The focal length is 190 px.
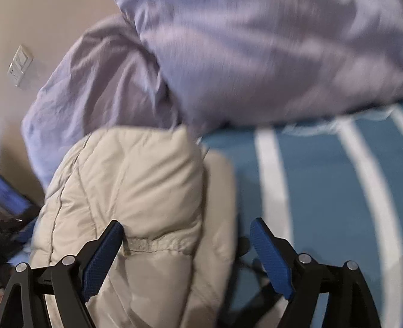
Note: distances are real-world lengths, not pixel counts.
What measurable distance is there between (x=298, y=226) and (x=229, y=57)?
0.227m

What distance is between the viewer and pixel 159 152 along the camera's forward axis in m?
0.136

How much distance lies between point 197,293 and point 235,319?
0.263 ft

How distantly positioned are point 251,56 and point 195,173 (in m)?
0.184

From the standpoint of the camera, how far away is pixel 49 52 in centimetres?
32.7

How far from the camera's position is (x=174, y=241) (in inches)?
4.32

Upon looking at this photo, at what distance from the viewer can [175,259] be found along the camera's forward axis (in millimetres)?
103

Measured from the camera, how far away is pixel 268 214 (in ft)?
0.636

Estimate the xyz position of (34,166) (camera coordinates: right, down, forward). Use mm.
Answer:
(-604, 3, 469)

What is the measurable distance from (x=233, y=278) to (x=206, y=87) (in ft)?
0.833

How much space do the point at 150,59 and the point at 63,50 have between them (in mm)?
298

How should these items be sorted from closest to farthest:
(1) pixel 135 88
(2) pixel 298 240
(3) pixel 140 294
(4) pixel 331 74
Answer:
(3) pixel 140 294 → (2) pixel 298 240 → (4) pixel 331 74 → (1) pixel 135 88

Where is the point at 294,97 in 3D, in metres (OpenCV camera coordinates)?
(0.138, -0.098, 0.236)

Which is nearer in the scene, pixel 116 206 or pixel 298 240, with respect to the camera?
pixel 116 206

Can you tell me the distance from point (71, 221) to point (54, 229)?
31mm

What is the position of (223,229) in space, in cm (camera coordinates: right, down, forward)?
(1.7, 4.8, 12.8)

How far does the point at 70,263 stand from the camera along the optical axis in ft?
0.184

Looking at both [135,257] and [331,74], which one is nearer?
[135,257]

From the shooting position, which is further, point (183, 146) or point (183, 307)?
point (183, 146)

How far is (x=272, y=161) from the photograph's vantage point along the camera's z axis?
243 millimetres

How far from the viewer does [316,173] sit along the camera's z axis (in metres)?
0.199

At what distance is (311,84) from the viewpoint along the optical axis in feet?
0.702

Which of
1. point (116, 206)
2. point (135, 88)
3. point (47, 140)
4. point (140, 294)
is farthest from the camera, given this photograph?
point (47, 140)
